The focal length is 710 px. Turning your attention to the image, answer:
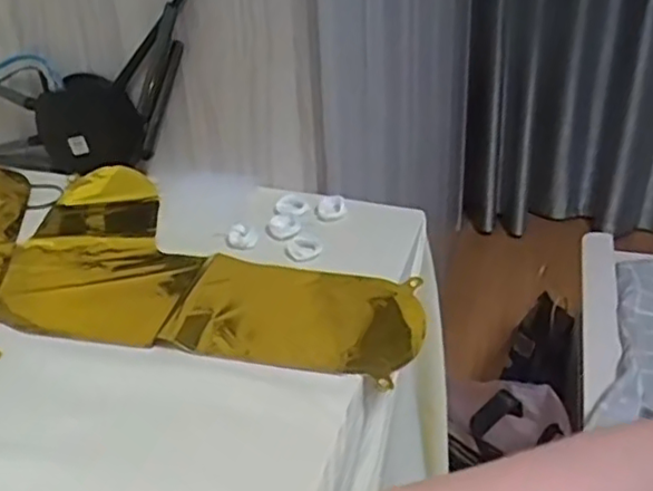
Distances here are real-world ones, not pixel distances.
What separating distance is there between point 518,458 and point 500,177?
159.6 cm

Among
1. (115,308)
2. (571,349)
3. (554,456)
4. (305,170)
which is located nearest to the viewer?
(554,456)

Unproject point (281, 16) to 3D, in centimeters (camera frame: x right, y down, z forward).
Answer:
(-4.1, -20.7, 63.4)

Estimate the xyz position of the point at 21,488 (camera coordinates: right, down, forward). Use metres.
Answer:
(-0.179, 0.142, 0.424)

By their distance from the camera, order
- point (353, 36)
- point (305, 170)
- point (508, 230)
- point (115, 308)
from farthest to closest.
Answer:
point (508, 230), point (353, 36), point (305, 170), point (115, 308)

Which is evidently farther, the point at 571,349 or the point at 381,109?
the point at 571,349

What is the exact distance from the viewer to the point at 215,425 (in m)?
0.46

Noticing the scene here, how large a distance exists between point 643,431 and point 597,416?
51.2 cm

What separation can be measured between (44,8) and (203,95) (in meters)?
0.19

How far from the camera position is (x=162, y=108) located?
710 mm

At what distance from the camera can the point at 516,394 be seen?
1.07m

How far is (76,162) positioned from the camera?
0.76m

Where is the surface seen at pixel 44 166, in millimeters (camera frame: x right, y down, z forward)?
(-314, -87, 784)

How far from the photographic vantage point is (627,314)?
1057 millimetres

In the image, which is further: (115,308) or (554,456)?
(115,308)

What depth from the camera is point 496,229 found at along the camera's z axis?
209.3cm

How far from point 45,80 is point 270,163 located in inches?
9.90

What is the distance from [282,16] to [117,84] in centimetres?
19.7

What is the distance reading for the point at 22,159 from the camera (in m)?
0.80

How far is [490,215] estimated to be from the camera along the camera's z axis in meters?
2.06

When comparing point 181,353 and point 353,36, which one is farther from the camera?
point 353,36

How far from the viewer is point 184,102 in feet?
2.32

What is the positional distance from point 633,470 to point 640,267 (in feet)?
2.87
